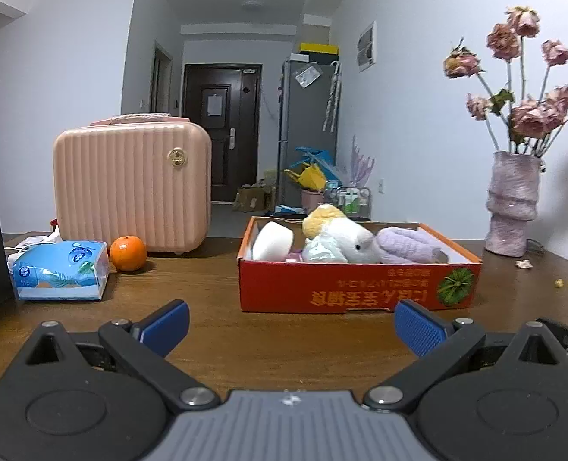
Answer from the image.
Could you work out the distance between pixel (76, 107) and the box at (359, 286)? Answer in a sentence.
In the real scene, pixel (76, 107) and the box at (359, 286) are separated by 3.00 m, point to point.
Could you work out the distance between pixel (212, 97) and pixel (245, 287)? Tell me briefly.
The 3D distance between pixel (212, 97) and pixel (245, 287) comes to 4.76 m.
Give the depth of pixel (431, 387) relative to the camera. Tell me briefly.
In camera coordinates, pixel (431, 387) has a depth of 0.06 m.
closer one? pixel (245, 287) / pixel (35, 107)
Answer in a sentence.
Between pixel (245, 287) and pixel (35, 107), the one that comes first in depth is pixel (245, 287).
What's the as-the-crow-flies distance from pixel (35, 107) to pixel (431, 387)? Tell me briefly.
Pixel (35, 107) and pixel (431, 387) are 3.47 m apart.
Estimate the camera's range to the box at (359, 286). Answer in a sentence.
Seen from the camera, the box at (359, 286) lies at a depth of 0.39 m.
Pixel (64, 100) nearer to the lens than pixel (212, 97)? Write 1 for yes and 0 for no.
1
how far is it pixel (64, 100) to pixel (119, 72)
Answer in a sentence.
A string stretched from pixel (64, 100) to pixel (119, 72) would measure 0.61 m.
